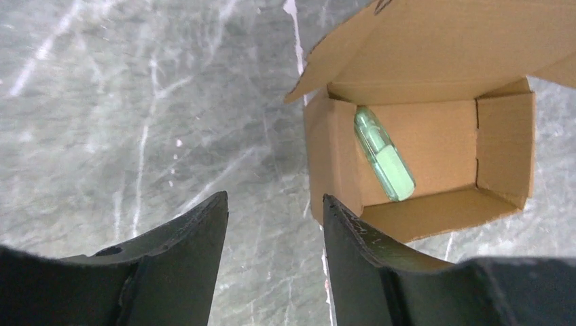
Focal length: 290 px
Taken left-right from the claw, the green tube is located 3.4 inches to the right.
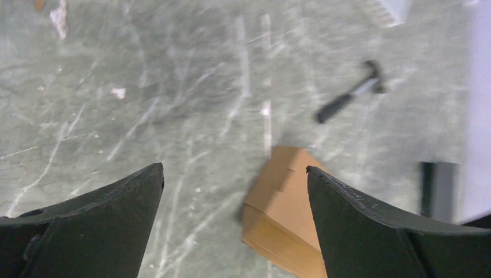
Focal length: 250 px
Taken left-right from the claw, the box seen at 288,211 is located 2.2 inches to the right.
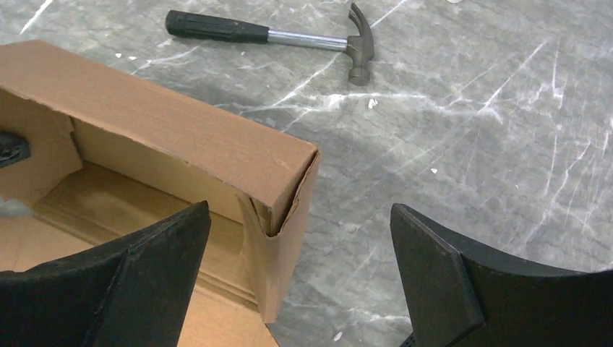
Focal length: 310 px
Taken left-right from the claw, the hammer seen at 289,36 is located 0.5 inches to the left.
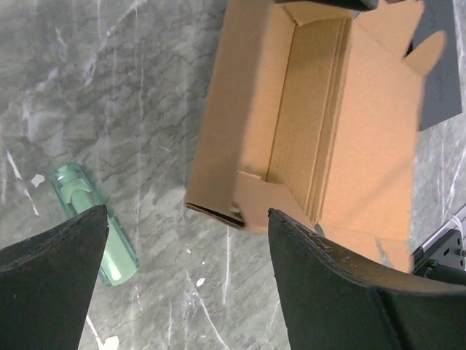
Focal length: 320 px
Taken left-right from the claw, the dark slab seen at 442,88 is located 11.4 inches to the right.
